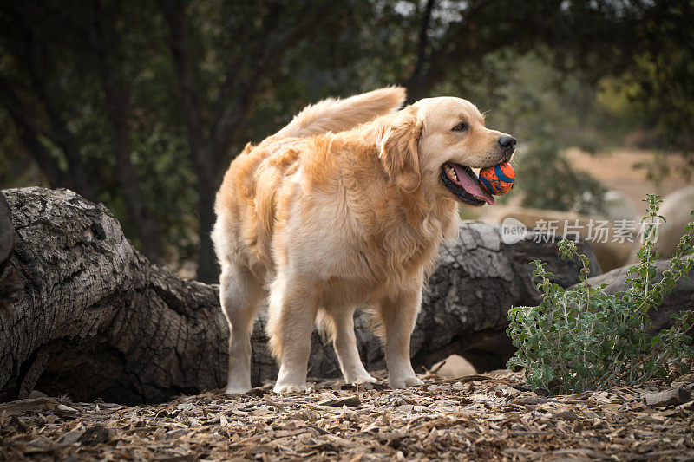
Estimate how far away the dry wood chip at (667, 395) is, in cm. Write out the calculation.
Edge pixels: (645, 402), (690, 393)
Actual size ≈ 21.6 cm
Size in the image = √((690 - 645)² + (402 - 393)²) = 46 px
Focal length ≈ 650 px
Depth = focal length · actual size / size in the image = 650 · 21.6 / 46 = 305.2 cm
